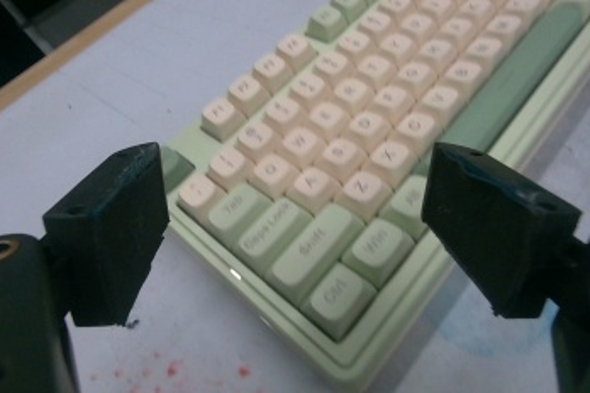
If a robot asked for the rightmost of the green spacebar at (482, 121) and the Ctrl key at (339, 298) picked the green spacebar at (482, 121), did it make a mistake?
no
Which of the green spacebar at (482, 121) or the Ctrl key at (339, 298) would come nearer the other if slid rightward in the camera's view?
the Ctrl key
